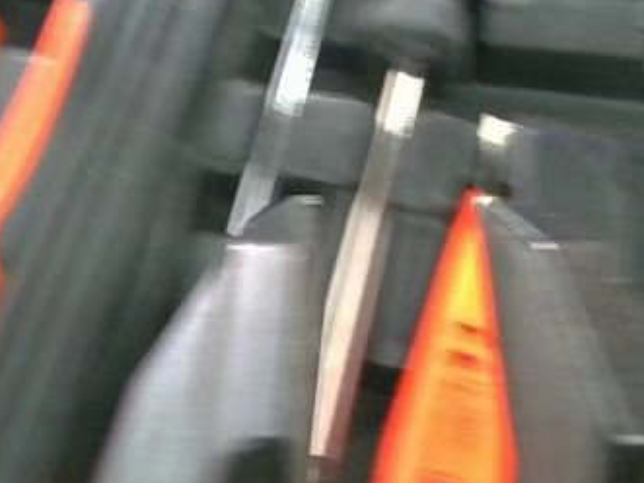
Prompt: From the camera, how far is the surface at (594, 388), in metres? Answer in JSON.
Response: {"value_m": 0.064}

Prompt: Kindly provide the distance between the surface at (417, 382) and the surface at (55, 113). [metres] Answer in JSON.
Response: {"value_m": 0.087}

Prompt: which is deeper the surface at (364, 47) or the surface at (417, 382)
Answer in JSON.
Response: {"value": "surface at (364, 47)"}

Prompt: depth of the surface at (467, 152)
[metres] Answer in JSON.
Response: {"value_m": 0.146}

